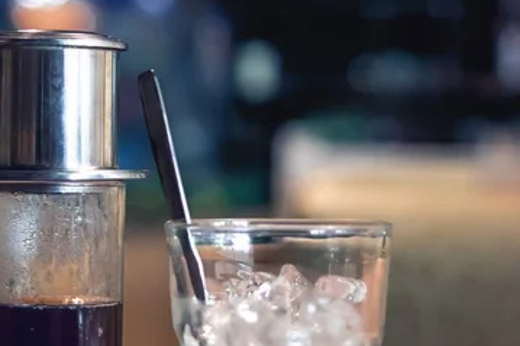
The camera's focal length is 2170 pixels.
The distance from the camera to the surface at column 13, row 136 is 899 millimeters.
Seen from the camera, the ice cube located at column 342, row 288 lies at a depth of 856 millimeters.
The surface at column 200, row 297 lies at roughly 860 millimeters from the camera.
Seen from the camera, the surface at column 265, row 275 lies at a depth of 863 millimeters.
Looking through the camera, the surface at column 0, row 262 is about 913 millimeters away.
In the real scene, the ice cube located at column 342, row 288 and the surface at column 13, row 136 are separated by 152 millimeters, point to point.
